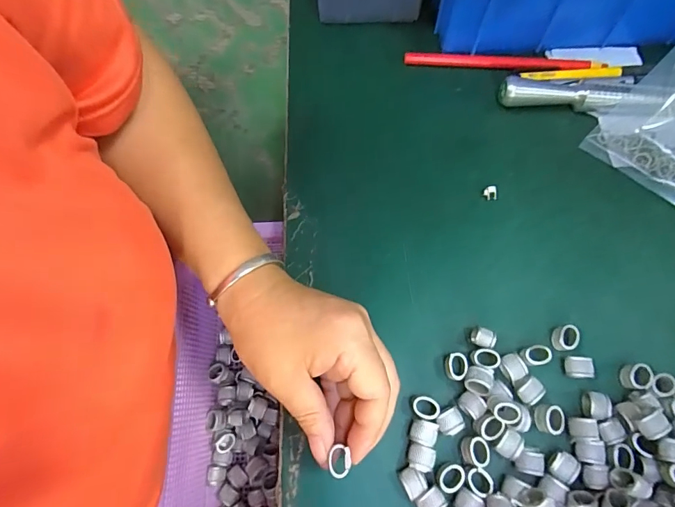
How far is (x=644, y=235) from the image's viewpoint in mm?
298

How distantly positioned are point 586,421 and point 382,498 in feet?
0.43

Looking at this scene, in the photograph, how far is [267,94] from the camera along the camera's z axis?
4.113ft

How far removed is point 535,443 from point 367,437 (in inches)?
4.50

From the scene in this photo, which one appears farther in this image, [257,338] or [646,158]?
[646,158]

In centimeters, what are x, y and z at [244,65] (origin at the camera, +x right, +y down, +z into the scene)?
(-29.9, -60.4, 132.0)

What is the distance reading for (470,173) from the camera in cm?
31.2

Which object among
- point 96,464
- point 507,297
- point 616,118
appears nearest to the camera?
point 96,464

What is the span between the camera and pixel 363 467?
0.850ft

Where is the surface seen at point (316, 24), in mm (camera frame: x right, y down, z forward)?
(-19, -210, 374)

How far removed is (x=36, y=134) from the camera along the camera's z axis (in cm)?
14.8

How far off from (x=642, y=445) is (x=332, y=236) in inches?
9.16

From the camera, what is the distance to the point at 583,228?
30.1 centimetres

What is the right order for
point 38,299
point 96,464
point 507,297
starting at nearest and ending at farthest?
point 38,299 → point 96,464 → point 507,297

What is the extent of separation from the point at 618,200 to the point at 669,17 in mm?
152

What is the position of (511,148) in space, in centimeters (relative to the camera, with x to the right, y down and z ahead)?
(13.6, -8.2, 32.0)

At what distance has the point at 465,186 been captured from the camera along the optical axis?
0.31 m

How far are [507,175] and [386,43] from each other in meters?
0.16

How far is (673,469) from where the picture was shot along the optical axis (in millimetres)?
227

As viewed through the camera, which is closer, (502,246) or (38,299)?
(38,299)

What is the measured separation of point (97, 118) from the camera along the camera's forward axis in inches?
8.46

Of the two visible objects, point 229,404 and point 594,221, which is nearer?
point 594,221

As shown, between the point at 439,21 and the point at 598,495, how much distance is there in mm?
355
